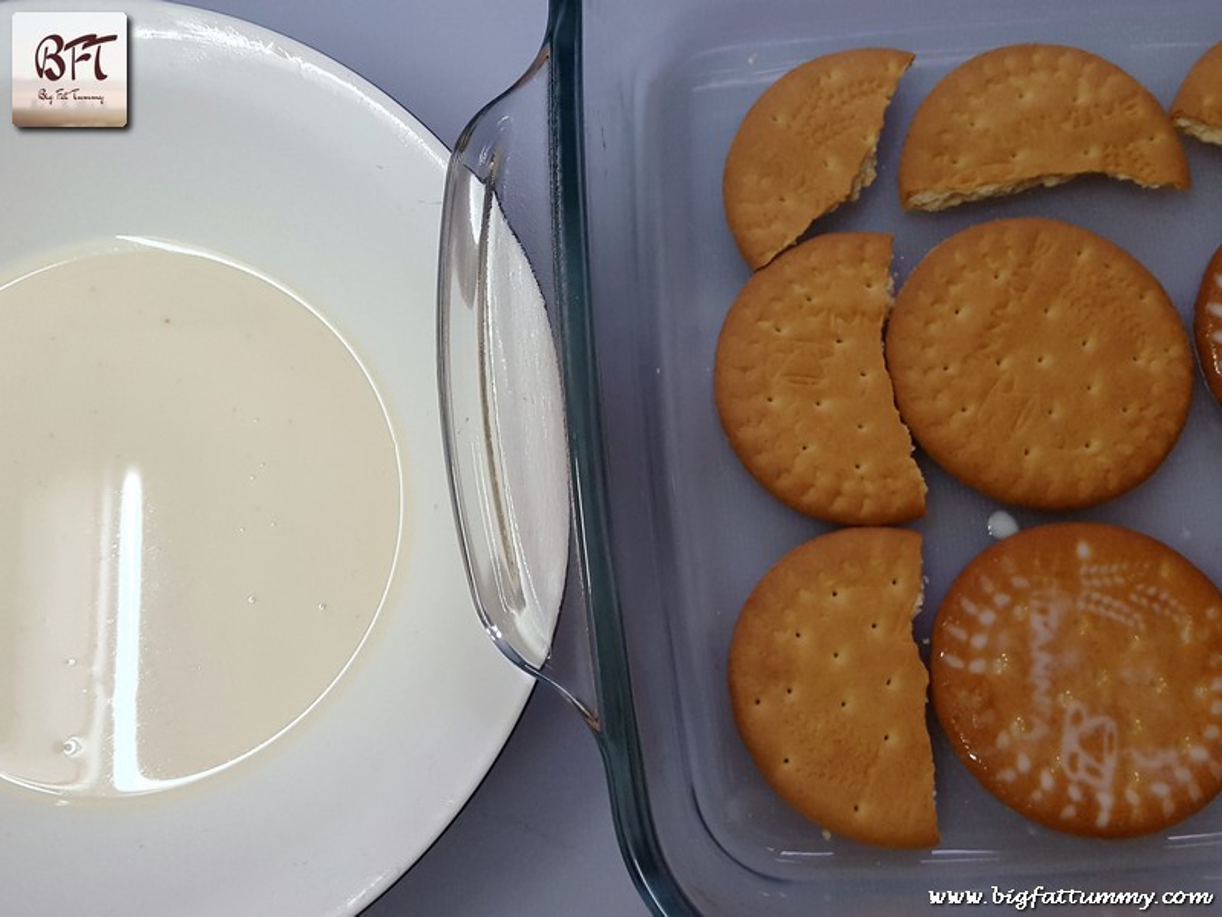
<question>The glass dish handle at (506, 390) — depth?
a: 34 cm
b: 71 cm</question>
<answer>a: 34 cm</answer>
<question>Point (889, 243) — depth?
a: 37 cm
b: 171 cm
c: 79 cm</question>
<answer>a: 37 cm</answer>
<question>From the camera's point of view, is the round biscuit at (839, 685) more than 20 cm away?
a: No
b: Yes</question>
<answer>b: Yes</answer>
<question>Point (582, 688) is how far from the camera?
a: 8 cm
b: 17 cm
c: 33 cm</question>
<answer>c: 33 cm</answer>
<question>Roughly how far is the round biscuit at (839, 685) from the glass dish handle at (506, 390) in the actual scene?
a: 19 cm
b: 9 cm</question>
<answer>b: 9 cm</answer>
